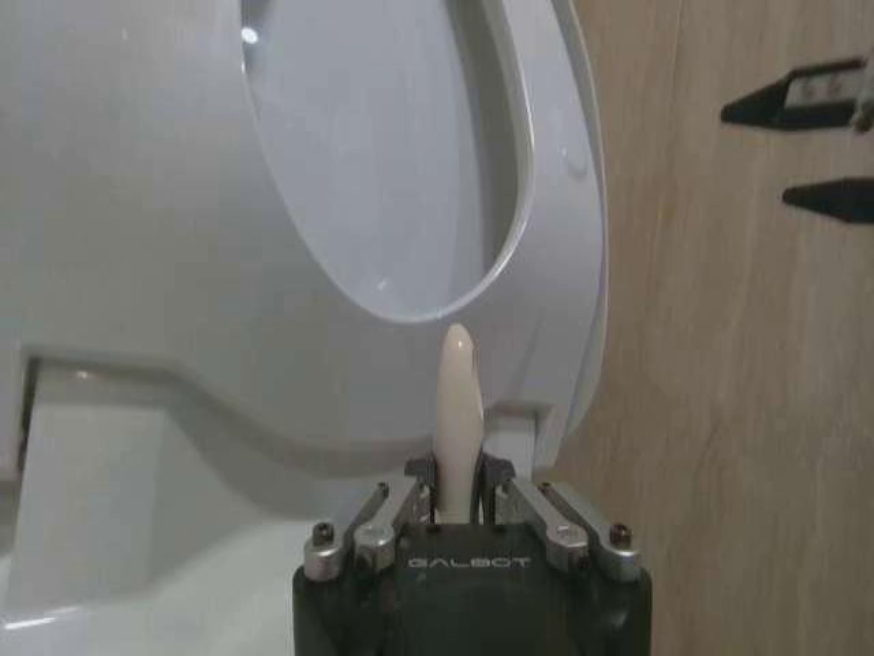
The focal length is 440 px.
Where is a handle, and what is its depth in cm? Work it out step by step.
Position in the image: (458, 395)
Edges: (437, 423), (483, 425)
Span in pixels = sqrt((483 - 437)^2 + (425 - 423)^2) = 46 px
Physical span: about 2.0 cm
Distance from the camera = focal length * physical span / span in pixels = 440 * 2.0 / 46 = 19.1 cm
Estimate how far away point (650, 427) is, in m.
0.653
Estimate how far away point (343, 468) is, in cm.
29.2
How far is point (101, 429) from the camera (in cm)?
20.5
